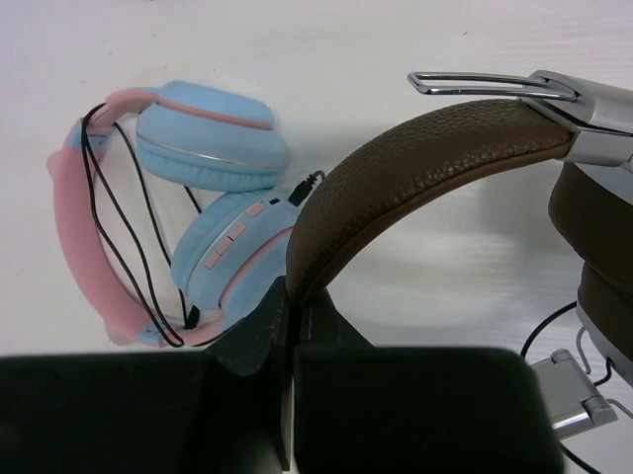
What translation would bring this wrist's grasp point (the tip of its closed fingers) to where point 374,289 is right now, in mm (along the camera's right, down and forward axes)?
(44, 17, 117)

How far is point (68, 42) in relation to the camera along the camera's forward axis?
0.986ft

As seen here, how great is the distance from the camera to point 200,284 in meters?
0.217

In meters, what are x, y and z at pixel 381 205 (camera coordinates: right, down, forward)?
(0.015, -0.008, 0.095)

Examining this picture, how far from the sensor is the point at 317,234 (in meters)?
0.104

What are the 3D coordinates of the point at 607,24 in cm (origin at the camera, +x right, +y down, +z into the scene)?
(15.5, -11.5, 20.8)

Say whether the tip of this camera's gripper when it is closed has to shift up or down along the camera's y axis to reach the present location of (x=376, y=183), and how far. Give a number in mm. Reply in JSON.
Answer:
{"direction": "up", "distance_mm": 32}

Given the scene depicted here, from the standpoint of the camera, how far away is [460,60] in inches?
9.04

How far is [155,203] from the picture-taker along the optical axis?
0.994 feet

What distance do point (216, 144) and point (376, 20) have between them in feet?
0.423

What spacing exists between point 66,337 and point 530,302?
38.3cm

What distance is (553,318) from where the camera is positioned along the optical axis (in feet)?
0.780

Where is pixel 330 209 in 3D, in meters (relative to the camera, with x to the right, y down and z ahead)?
(0.003, -0.007, 0.103)

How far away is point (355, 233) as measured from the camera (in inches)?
3.87

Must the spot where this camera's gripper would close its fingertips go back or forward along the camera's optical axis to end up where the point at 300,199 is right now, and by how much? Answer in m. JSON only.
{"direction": "forward", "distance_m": 0.083}

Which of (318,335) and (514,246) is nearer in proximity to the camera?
(318,335)

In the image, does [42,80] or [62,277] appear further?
[62,277]

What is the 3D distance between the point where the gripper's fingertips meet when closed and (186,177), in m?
0.102

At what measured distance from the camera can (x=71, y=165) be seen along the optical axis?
0.938 feet

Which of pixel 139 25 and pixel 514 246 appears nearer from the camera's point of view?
pixel 514 246

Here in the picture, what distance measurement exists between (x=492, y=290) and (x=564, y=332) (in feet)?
0.161

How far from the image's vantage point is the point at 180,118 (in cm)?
20.4

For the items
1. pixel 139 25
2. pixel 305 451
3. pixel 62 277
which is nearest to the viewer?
pixel 305 451

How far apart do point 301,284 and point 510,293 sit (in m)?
0.184

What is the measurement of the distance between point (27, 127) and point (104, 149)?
0.271 feet

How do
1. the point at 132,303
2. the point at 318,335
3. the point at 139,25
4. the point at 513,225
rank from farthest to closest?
1. the point at 132,303
2. the point at 139,25
3. the point at 513,225
4. the point at 318,335

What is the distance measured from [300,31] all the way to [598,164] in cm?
21.1
